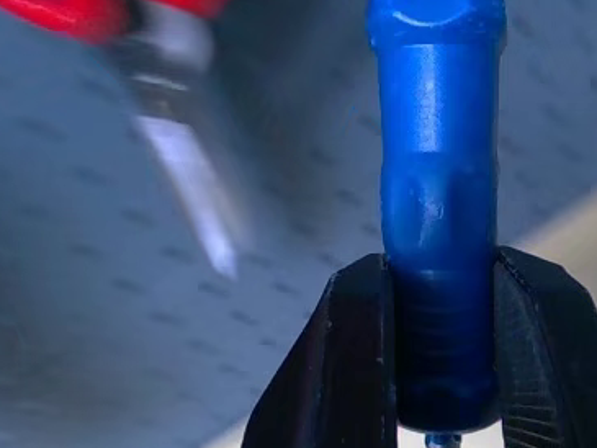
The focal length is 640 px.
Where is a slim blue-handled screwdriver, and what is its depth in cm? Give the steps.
Position in the image: (434, 66)
Endpoints: (381, 217), (494, 217)
Apparent span = 494 - 381 = 113 px
Real span ≈ 1.7 cm
Distance from the camera = focal length * real span / apparent span = 640 * 1.7 / 113 = 9.6 cm
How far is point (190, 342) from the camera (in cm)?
29.0
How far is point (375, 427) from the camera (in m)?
0.06
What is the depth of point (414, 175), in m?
0.09
